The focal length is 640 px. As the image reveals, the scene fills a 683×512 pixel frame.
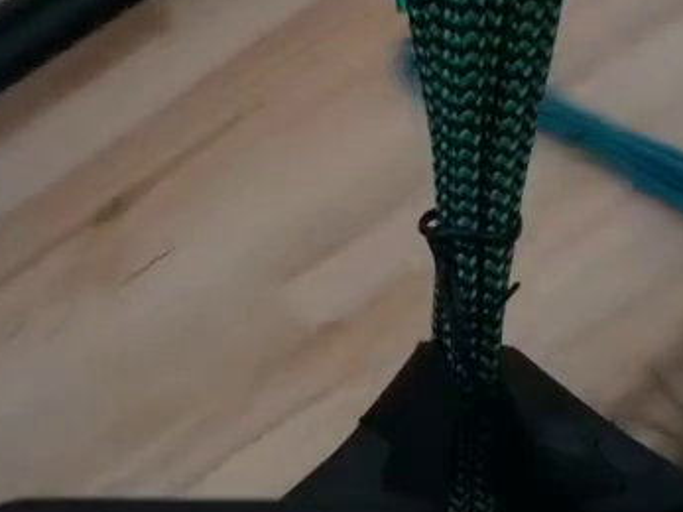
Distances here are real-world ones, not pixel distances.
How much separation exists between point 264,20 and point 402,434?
0.759 feet

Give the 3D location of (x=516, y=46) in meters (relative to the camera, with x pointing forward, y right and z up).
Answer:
(0.069, 0.019, 0.023)

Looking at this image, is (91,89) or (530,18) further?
(91,89)

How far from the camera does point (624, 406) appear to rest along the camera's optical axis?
0.857 feet

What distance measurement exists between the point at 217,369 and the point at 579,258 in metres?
0.16

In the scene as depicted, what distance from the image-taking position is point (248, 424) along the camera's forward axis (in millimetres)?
269

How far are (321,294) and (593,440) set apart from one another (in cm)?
20.2

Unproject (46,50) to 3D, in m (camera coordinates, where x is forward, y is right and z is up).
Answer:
(0.273, -0.118, 0.083)

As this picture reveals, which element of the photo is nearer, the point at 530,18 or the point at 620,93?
the point at 530,18

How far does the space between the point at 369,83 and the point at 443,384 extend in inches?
7.87

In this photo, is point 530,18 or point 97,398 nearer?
point 530,18

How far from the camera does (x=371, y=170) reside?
0.27 m

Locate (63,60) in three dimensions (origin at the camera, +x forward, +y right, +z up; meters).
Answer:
(0.272, -0.111, 0.079)

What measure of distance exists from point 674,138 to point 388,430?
0.792 feet

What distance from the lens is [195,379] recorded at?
27.0 centimetres

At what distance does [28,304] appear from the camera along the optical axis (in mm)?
274

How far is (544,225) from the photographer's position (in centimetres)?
26.2

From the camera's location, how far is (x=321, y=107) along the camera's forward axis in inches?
10.51

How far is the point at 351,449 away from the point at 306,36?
0.23m

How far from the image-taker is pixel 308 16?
267 mm

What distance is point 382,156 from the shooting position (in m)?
0.27
